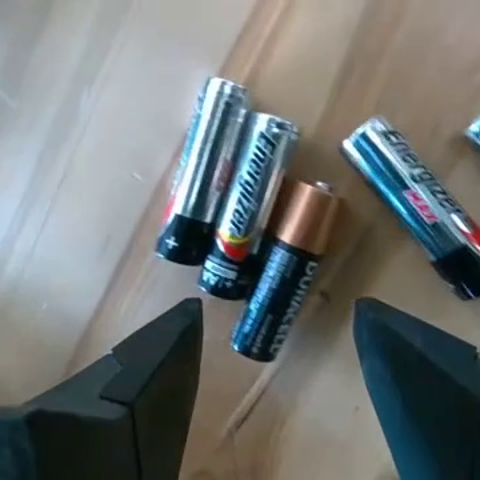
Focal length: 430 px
1. In the camera image, which way does the gripper travel when it goes straight from the dark battery at (206, 168) over to the copper-and-black battery at (310, 214): left or right?
Right.
2. If the dark battery at (206, 168) and the copper-and-black battery at (310, 214) got mixed up and traded places, where would the copper-and-black battery at (310, 214) sit relative to the dark battery at (206, 168) afterward, right or left?
Left.
